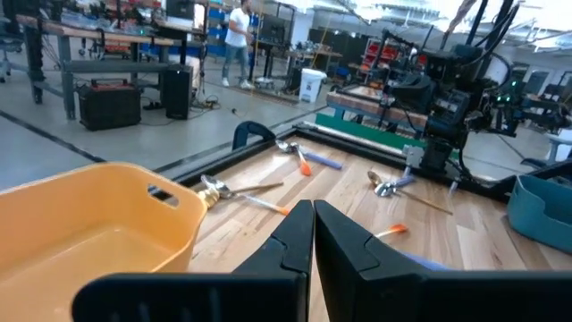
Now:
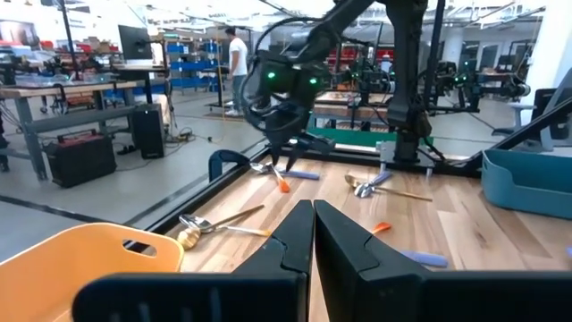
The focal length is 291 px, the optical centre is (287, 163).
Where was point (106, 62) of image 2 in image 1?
[148, 15]
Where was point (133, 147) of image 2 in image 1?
[159, 104]
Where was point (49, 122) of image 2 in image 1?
[86, 65]
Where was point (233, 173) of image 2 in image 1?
[258, 147]
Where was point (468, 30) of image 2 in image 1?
[520, 51]
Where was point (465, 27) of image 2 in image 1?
[517, 47]
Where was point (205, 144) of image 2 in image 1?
[228, 115]
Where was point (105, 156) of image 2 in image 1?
[131, 108]
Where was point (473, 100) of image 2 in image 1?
[511, 123]
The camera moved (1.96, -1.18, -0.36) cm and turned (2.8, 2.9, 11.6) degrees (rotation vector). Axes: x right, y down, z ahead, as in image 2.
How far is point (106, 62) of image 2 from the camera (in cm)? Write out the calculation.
Match in image 1: (148, 15)
Lens distortion: small
With the camera's turn undone = (148, 15) rotated by (-2.8, -2.9, -11.6) degrees = (107, 61)
Disparity in x = 107 - 106 = 1 px, too small to triangulate
Depth by eye ≈ 365.2 cm
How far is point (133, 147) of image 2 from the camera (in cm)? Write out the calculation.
Match in image 1: (159, 104)
Lens distortion: small
With the camera's turn undone = (159, 104) rotated by (-2.8, -2.9, -11.6) degrees = (134, 146)
Disparity in x = 134 - 133 = 1 px, too small to triangulate
Depth by eye ≈ 375.9 cm
